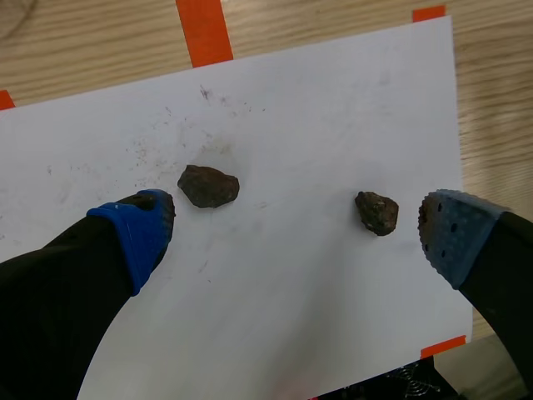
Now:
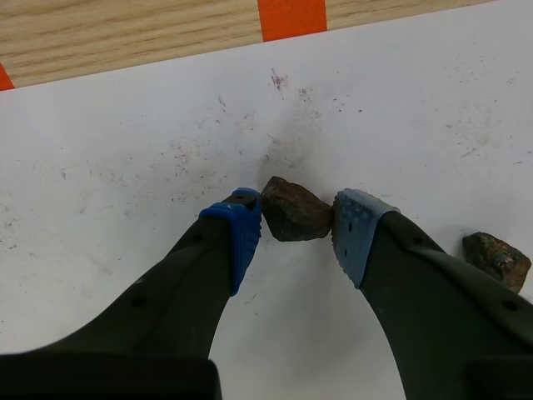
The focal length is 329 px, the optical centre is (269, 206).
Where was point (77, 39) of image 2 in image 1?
[64, 72]
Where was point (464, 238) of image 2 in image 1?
[355, 198]
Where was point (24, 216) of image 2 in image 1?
[14, 208]
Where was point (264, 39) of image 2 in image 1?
[193, 66]
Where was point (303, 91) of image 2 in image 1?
[223, 99]
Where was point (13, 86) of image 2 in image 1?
[15, 105]
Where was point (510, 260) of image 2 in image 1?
[382, 203]
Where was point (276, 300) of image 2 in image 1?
[224, 265]
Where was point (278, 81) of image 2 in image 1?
[205, 93]
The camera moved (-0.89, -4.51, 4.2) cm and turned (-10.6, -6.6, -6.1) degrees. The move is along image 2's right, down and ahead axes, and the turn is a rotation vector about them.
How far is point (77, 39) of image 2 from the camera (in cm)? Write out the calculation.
In image 1: (64, 72)
Lens distortion: small
Corrected for the turn = (64, 72) rotated by (10.6, 6.6, 6.1) degrees = (114, -15)
Disparity in y = -15 - 39 = -54 px
Pixels from centre = -15 - 206 = -221 px
Depth = (focal length * move down - pixels from centre * move ahead) / disparity = (329 * (-4.51) - (-221) * 4.2) / (-54) = (-1483.79 - (-928.2)) / (-54) = -555.59 / (-54) = 10.3 cm
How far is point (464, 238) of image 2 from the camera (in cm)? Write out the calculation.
In image 1: (355, 198)
Lens distortion: small
Corrected for the turn = (355, 198) rotated by (10.6, 6.6, 6.1) degrees = (403, 147)
Disparity in y = 147 - 238 = -91 px
Pixels from centre = 147 - 206 = -59 px
Depth = (focal length * move down - pixels from centre * move ahead) / disparity = (329 * (-4.51) - (-59) * 4.2) / (-91) = (-1483.79 - (-247.8)) / (-91) = -1235.99 / (-91) = 13.6 cm
